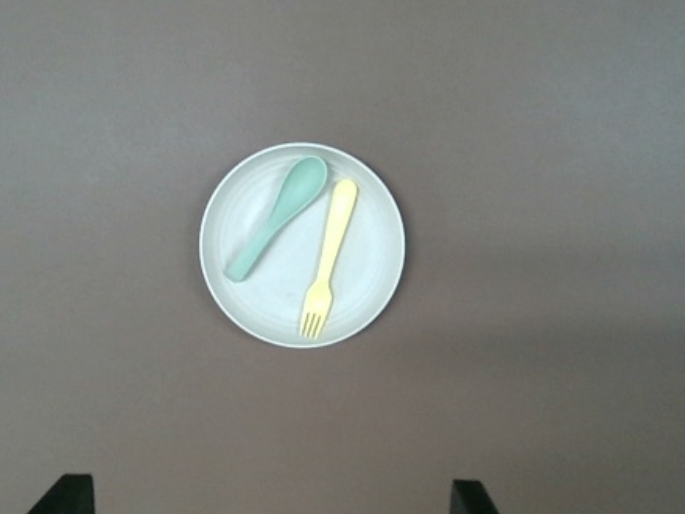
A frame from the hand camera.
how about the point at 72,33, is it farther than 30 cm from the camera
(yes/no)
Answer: yes
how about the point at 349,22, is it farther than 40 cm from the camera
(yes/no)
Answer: yes
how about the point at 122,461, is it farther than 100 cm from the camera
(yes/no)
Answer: no
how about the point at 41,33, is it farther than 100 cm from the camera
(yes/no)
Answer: no
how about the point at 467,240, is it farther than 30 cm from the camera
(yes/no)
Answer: yes
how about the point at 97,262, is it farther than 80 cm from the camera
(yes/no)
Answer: no
